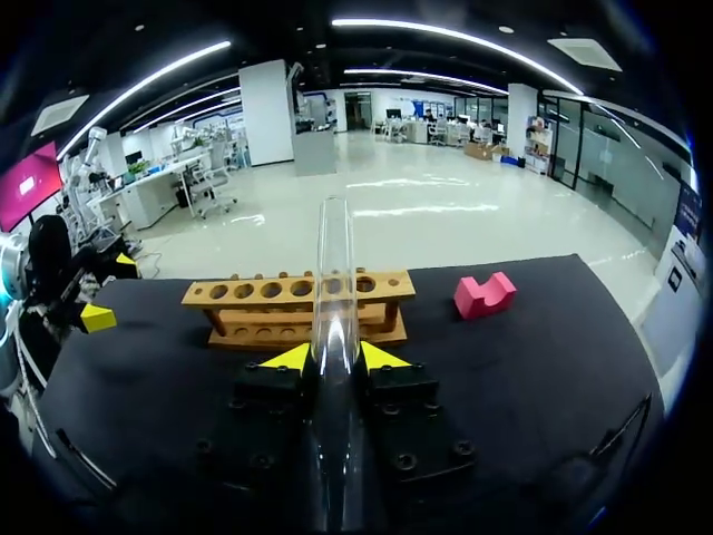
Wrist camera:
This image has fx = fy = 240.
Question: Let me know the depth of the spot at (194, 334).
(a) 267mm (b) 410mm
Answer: a

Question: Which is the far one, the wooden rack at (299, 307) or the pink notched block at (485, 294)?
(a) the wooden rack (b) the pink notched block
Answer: b

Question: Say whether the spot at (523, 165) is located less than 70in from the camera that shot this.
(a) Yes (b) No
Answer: b

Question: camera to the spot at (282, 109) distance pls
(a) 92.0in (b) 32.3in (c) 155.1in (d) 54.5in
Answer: c

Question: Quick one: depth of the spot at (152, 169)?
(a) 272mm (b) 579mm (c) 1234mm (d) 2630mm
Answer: d

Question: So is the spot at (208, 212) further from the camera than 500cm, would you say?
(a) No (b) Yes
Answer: a

